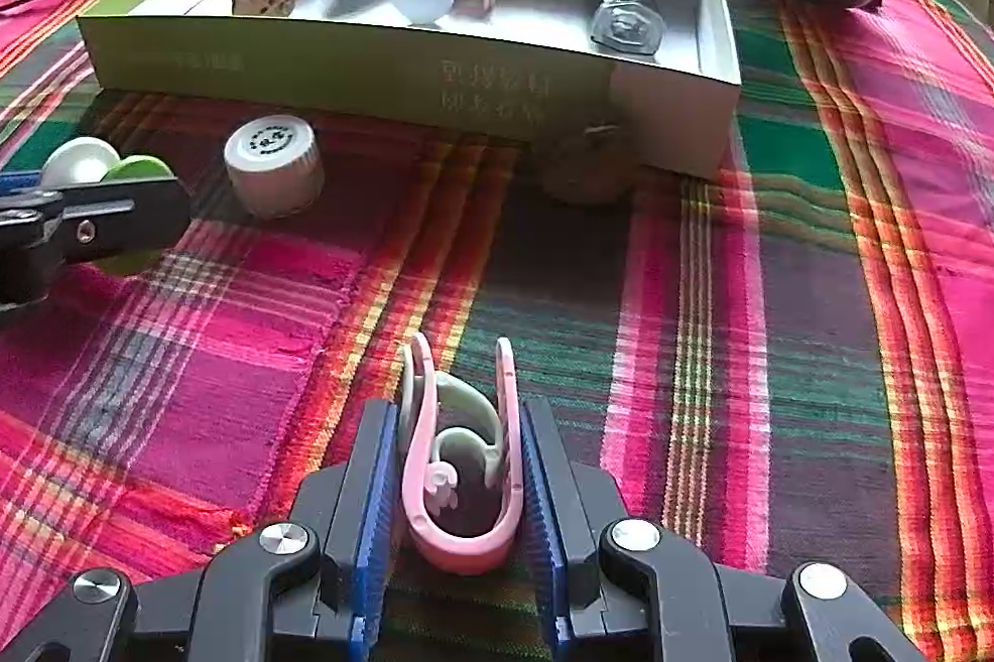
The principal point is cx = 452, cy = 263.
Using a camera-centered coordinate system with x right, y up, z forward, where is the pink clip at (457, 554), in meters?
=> (0.001, -0.048, 0.095)
